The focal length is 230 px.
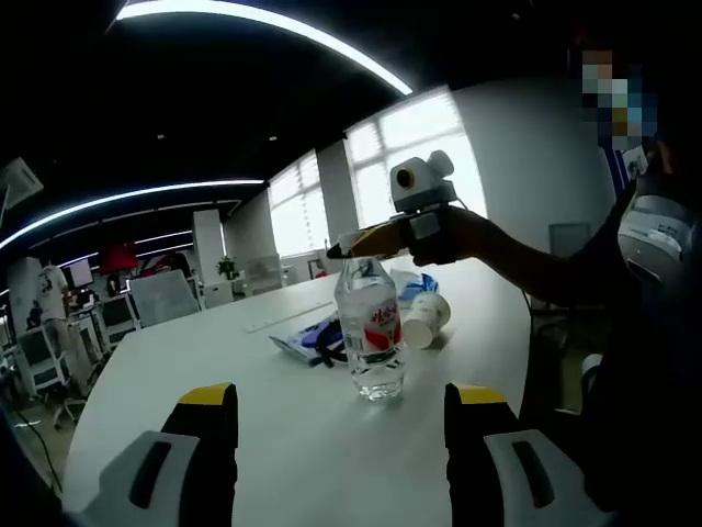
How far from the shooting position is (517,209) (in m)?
1.767

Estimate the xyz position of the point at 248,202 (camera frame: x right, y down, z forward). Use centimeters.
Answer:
(-257.9, -198.6, 544.9)

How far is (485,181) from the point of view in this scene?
1947 mm

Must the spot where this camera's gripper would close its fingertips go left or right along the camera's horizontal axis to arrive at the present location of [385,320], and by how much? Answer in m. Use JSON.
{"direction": "right", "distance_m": 0.038}

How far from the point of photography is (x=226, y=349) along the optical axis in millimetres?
451

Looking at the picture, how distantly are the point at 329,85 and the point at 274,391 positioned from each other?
10.345 feet

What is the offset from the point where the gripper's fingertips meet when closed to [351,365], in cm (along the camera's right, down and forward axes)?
(0.7, 3.9, 10.7)

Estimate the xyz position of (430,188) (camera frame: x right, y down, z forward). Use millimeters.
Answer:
(95, -104, 241)

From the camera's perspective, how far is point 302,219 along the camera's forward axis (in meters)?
4.202

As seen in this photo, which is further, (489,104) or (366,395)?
(489,104)

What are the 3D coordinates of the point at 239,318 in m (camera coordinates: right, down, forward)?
(-0.356, 0.132, 0.705)

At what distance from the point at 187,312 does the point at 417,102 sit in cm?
324.1

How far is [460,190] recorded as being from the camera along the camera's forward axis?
2.195 m

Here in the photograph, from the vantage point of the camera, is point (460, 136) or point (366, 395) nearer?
point (366, 395)

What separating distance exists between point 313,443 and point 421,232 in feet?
0.746

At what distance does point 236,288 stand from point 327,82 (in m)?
3.125

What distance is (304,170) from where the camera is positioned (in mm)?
3917

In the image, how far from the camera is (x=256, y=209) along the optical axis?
5.220m

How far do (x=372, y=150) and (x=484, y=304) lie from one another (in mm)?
3021

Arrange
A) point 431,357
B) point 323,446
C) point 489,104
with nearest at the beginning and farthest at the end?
point 323,446 < point 431,357 < point 489,104

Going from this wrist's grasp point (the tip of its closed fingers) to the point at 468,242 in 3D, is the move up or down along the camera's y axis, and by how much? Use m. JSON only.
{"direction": "up", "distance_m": 0.097}

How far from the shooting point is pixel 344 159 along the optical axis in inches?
123.74

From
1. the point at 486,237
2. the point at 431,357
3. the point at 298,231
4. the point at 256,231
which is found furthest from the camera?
the point at 256,231

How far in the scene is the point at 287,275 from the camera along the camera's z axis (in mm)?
3650

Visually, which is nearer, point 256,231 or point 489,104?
point 489,104

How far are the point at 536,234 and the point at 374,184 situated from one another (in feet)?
7.053

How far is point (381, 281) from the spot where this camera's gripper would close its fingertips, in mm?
106
